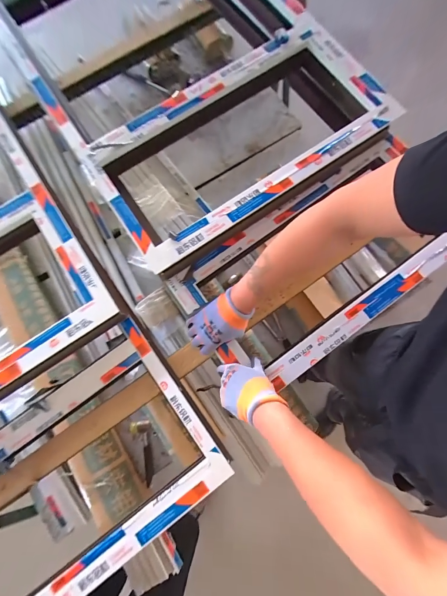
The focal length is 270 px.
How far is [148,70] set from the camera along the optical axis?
99.2cm

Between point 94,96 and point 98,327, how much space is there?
99.6 centimetres

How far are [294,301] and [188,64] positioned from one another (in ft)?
3.272

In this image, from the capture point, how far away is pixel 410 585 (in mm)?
241

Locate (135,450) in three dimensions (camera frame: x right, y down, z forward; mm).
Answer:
(-254, 441, 785)

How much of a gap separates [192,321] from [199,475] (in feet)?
0.959

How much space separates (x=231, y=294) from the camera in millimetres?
535

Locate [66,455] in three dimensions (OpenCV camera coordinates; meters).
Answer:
(-0.340, 0.342, 0.588)

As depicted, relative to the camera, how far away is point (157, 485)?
0.762m

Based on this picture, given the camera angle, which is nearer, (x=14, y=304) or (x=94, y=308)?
(x=94, y=308)

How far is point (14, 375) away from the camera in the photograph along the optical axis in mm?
497

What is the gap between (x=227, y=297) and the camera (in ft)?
1.762

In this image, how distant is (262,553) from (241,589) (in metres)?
0.187

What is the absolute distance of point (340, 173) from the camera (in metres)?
0.640

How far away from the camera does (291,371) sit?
55.2cm

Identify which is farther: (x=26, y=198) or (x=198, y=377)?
(x=198, y=377)

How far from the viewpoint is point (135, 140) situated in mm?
589

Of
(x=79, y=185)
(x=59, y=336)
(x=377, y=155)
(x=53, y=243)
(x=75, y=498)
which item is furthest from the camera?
(x=79, y=185)

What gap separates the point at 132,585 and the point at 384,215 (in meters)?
1.107

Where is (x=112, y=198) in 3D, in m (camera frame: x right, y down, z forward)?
(-0.234, -0.211, 0.573)

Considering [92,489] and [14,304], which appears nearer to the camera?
[92,489]

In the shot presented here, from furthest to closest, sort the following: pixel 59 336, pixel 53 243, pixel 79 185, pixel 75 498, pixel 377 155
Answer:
pixel 79 185 > pixel 75 498 > pixel 377 155 > pixel 53 243 > pixel 59 336

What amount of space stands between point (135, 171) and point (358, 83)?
0.658 meters
